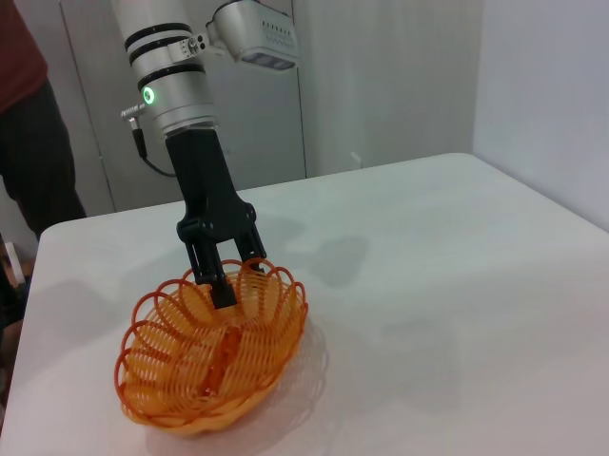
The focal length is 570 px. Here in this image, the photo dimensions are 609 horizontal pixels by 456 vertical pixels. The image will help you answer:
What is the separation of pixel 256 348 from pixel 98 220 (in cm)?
38.1

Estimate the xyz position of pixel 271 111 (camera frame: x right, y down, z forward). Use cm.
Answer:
(-13.7, -41.5, 201.9)

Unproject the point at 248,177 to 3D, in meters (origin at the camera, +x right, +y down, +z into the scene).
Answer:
(-0.230, -0.195, 2.132)

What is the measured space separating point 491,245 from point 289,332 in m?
0.288

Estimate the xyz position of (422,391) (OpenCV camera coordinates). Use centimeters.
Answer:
(8.5, 12.4, 44.4)

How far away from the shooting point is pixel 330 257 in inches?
24.56

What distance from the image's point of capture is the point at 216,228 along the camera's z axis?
0.434m

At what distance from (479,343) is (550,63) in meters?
0.367

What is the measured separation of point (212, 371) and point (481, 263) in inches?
12.50

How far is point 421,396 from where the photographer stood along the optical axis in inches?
17.31

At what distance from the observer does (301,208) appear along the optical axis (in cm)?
73.4

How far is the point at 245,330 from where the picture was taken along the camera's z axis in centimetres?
44.6

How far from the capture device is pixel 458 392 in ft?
1.451

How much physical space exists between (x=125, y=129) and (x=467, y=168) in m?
1.413

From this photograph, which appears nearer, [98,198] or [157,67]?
[157,67]

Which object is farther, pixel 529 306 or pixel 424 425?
pixel 529 306

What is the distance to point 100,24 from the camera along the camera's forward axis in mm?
1746

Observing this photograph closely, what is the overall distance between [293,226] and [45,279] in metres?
0.275

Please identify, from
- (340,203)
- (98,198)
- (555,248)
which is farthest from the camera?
(98,198)

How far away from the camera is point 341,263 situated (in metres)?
0.611

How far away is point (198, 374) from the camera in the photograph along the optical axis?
0.415 metres

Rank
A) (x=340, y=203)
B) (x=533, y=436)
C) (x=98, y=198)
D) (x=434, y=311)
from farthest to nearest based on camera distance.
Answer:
(x=98, y=198)
(x=340, y=203)
(x=434, y=311)
(x=533, y=436)

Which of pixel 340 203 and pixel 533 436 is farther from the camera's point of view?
pixel 340 203
